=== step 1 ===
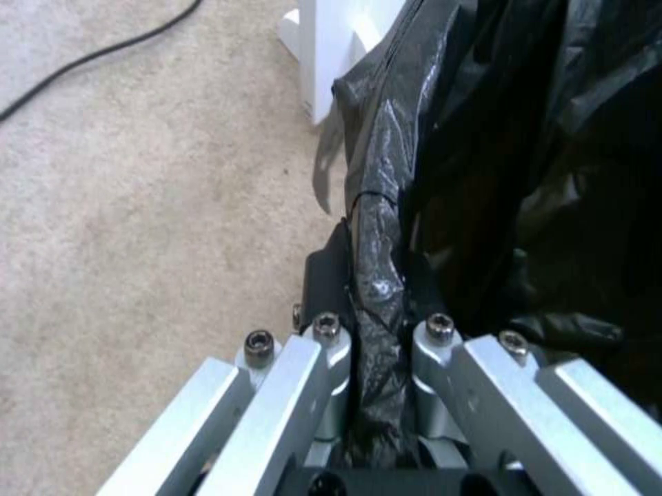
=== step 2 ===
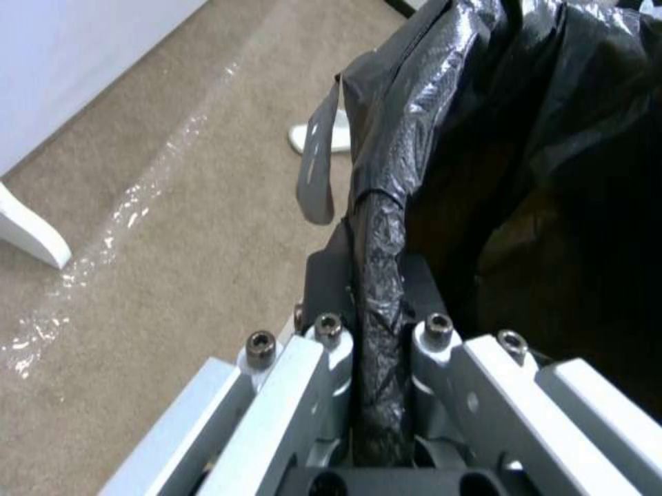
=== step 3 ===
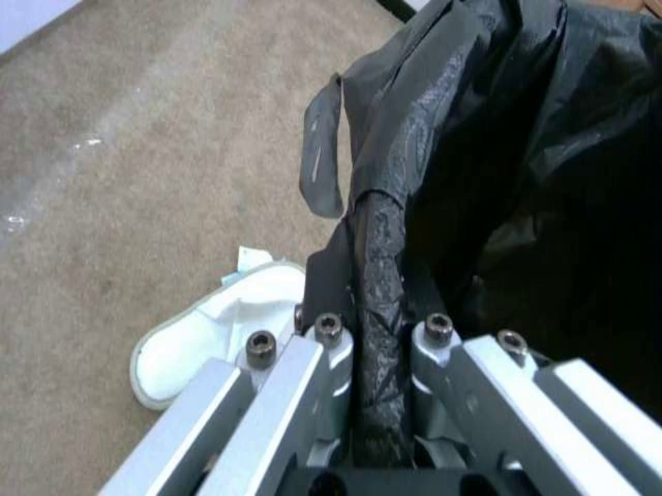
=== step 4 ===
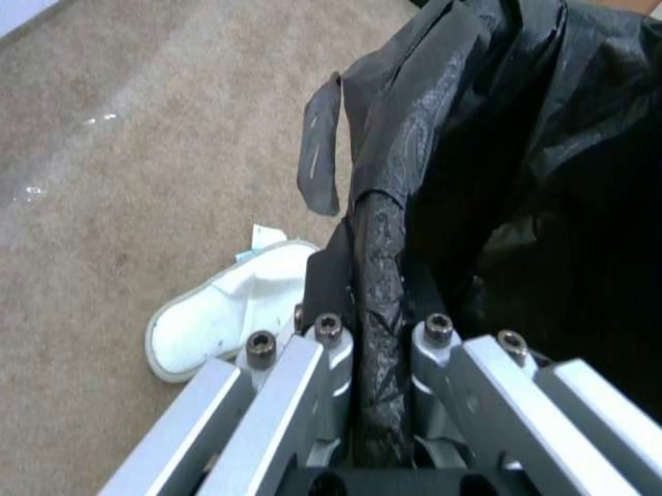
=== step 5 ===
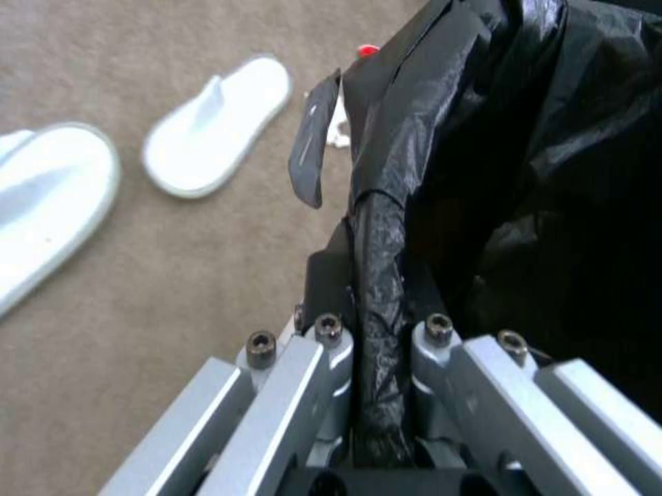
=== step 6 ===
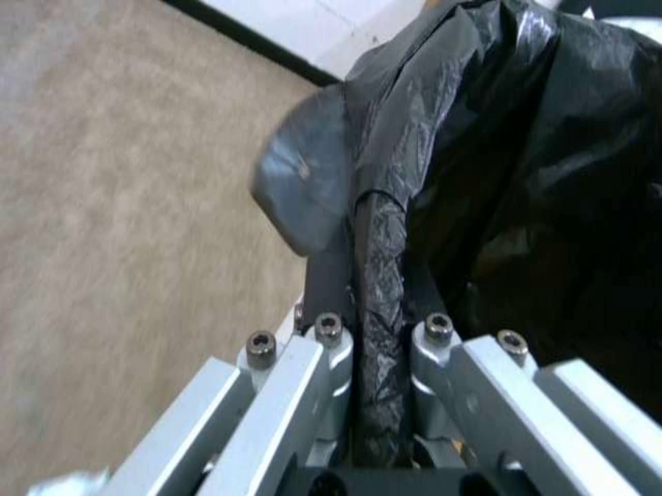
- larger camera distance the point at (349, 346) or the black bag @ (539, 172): The black bag @ (539, 172)
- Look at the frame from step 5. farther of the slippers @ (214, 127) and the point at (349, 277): The slippers @ (214, 127)
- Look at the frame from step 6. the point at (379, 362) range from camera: 92mm
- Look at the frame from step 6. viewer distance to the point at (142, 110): 746mm
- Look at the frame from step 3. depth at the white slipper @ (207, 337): 455mm
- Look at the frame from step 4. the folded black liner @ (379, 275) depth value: 97mm
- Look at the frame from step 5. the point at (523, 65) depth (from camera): 144mm
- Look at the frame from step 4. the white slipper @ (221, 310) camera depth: 453mm
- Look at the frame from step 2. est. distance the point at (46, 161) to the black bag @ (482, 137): 730mm
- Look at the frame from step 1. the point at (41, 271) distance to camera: 374mm
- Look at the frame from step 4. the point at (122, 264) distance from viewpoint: 451mm
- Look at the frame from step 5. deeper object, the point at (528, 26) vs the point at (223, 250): The point at (223, 250)
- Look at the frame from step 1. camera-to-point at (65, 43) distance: 502mm
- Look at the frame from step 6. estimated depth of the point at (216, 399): 73mm
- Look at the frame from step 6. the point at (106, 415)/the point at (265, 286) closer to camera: The point at (106, 415)
